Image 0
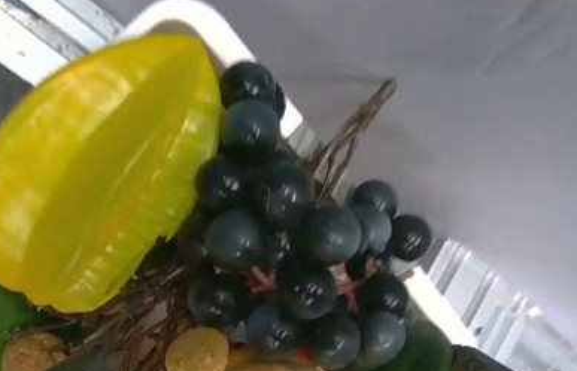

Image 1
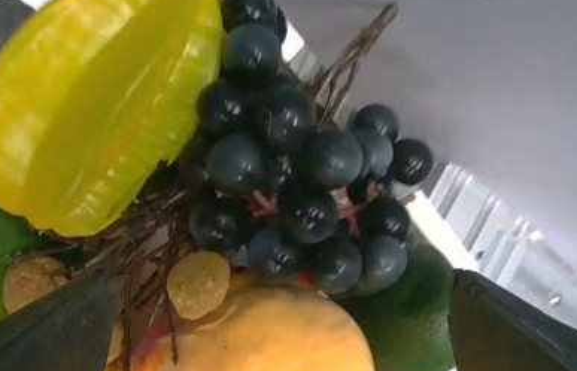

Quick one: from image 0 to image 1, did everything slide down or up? up
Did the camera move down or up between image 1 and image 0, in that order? up
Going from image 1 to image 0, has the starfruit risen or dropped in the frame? dropped
